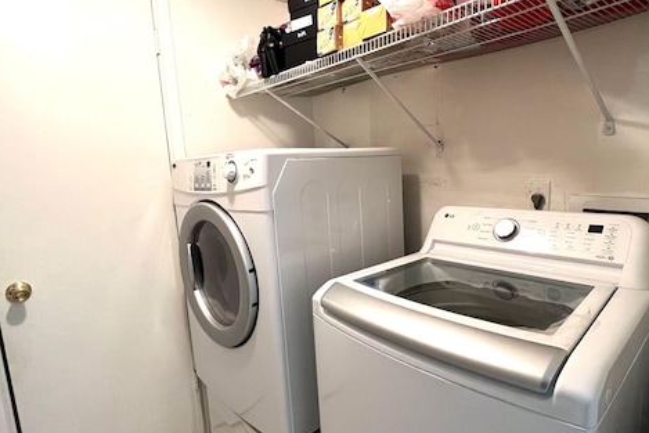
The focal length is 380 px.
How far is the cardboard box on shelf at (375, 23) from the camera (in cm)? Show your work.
Edge pixels: (359, 28), (390, 17)
Actual size ≈ 10.6 cm
Size in pixels = √((390 − 359)² + (28 − 17)²) = 33 px
Distance from the camera = focal length × actual size ÷ size in pixels = 380 × 10.6 ÷ 33 = 122.1 cm
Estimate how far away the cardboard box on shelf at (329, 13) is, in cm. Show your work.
Edge pixels: (340, 0), (318, 29)
Actual size ≈ 12.9 cm
Size in pixels = √((340 − 318)² + (29 − 0)²) = 36 px
Distance from the camera = focal length × actual size ÷ size in pixels = 380 × 12.9 ÷ 36 = 136.2 cm
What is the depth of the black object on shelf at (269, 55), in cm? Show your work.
Edge pixels: (266, 26), (268, 78)
Actual size ≈ 22.0 cm
Size in pixels = √((268 − 266)² + (78 − 26)²) = 52 px
Distance from the camera = focal length × actual size ÷ size in pixels = 380 × 22.0 ÷ 52 = 160.8 cm
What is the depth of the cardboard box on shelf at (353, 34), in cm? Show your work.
Edge pixels: (359, 16), (344, 48)
Actual size ≈ 12.1 cm
Size in pixels = √((359 − 344)² + (48 − 16)²) = 35 px
Distance from the camera = focal length × actual size ÷ size in pixels = 380 × 12.1 ÷ 35 = 131.4 cm
